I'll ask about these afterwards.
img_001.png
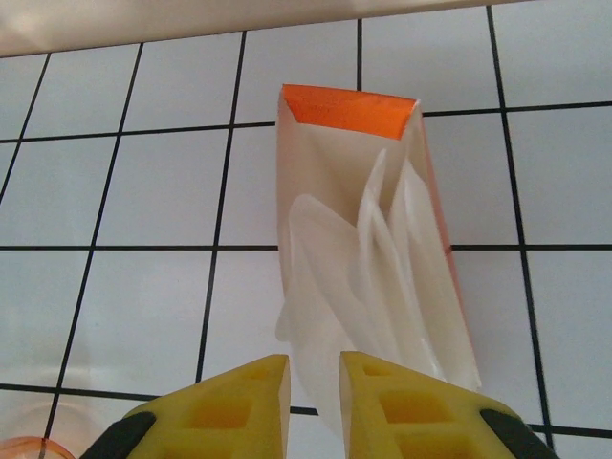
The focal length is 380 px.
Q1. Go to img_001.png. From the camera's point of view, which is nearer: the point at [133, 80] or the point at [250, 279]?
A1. Closer: the point at [250, 279]

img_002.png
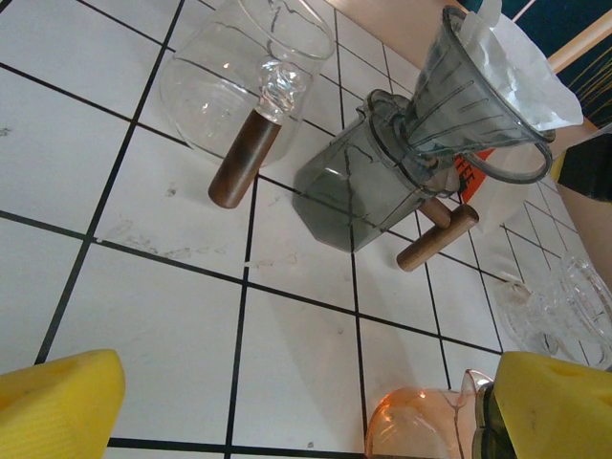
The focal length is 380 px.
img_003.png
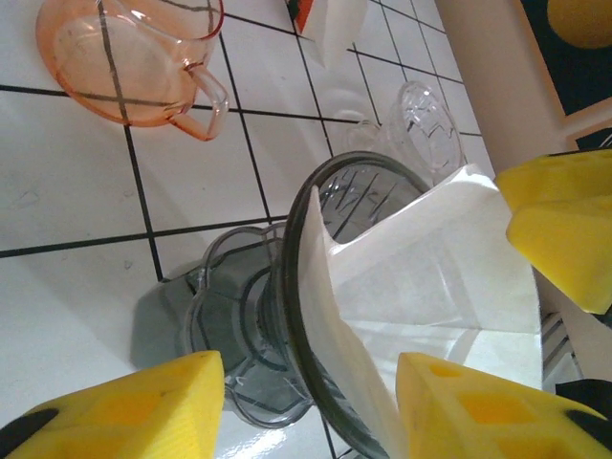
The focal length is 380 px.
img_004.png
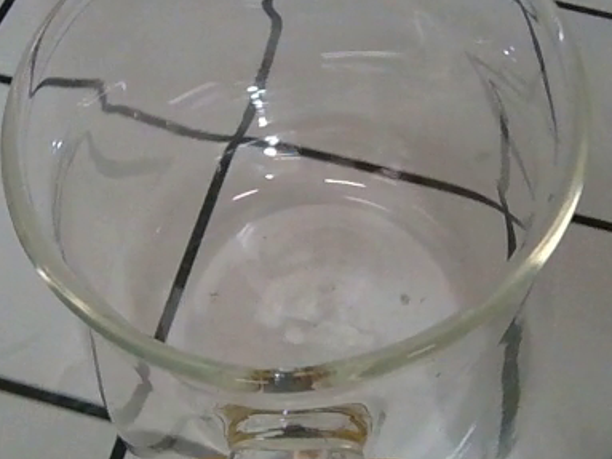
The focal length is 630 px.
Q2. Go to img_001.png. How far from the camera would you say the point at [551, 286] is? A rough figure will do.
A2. About 22 cm.

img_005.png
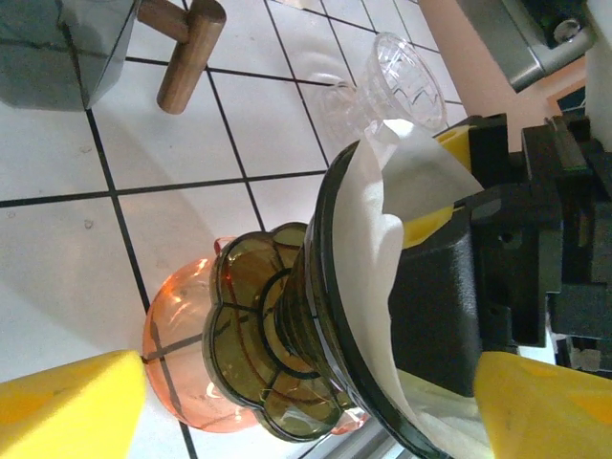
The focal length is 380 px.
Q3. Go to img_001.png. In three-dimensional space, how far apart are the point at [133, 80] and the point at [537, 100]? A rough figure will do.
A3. approx 33 cm

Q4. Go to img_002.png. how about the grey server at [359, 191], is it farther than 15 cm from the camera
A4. yes

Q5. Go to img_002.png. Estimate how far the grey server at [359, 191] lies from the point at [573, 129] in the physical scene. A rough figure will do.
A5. It's about 76 cm.

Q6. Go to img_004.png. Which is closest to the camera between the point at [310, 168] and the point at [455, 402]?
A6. Going with the point at [455, 402].

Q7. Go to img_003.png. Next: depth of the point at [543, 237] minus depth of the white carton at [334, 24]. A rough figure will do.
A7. About -25 cm.

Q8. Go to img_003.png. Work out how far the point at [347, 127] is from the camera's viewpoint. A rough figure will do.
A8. Close to 42 cm.

